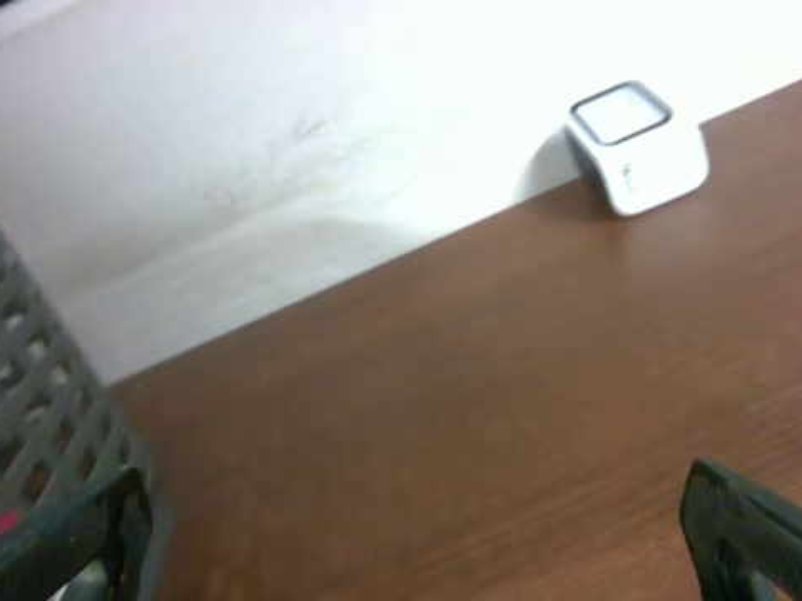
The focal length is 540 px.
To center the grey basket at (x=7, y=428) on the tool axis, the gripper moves 23.1 cm left and 12.4 cm down.
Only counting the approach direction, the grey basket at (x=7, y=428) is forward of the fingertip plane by 16.8 cm.
